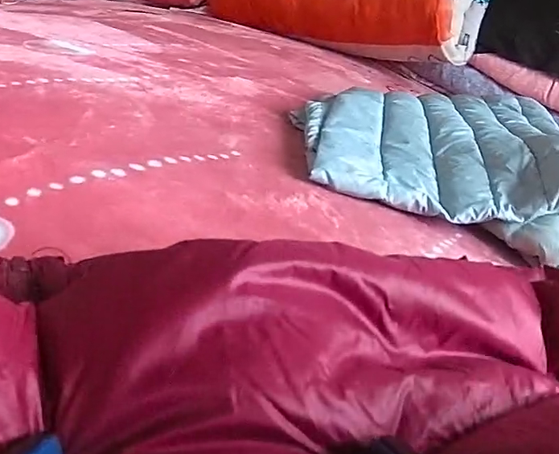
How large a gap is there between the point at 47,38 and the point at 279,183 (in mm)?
448

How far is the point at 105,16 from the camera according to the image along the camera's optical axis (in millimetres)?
1019

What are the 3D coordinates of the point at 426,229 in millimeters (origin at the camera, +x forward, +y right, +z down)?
(432, 108, 0)

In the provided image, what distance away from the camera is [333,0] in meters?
1.121

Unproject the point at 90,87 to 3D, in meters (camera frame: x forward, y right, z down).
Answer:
(0.515, -0.167, -0.129)

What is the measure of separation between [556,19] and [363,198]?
0.915m

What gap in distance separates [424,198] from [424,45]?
0.709 m

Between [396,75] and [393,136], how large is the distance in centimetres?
66.6

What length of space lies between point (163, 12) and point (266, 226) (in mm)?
1084

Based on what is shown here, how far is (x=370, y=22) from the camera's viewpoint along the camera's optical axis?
3.592 ft

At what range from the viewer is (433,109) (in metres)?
0.603

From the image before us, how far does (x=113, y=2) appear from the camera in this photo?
133.3cm

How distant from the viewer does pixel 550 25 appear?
3.545 feet

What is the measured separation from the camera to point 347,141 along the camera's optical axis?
500mm

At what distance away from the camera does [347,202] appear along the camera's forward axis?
0.424m

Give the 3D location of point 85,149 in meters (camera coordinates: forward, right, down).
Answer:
(0.371, -0.123, -0.052)

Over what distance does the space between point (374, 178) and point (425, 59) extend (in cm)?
73.8

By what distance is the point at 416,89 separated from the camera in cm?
109.3
